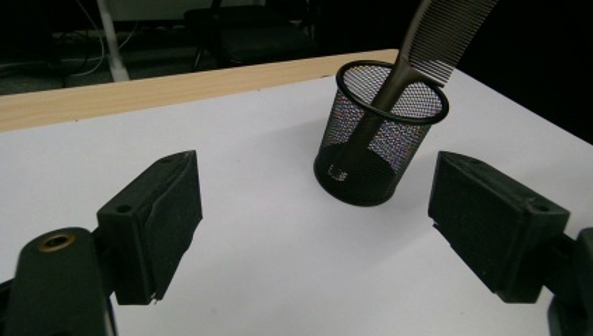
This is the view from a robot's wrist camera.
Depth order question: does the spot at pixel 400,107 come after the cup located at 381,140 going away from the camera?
yes
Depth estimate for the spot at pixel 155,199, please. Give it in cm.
8 cm
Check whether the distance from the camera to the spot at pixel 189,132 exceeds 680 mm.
no
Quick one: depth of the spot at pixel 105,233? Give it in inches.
3 in
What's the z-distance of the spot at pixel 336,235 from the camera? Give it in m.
0.25 m
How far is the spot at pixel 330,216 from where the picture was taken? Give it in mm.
261 mm
